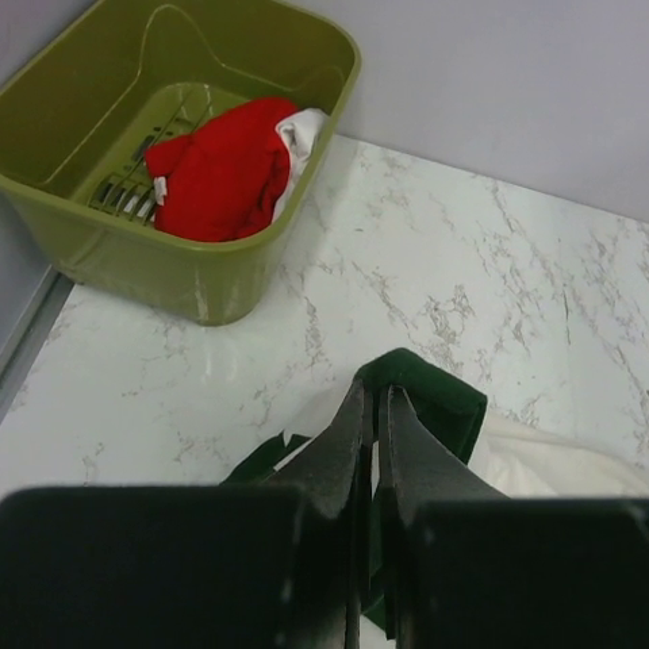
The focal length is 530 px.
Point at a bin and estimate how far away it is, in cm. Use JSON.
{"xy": [139, 70], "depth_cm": 64.6}
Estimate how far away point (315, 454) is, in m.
0.093
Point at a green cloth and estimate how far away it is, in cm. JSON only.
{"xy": [449, 406], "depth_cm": 14.7}
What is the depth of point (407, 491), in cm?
7.5
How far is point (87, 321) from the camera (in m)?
0.546
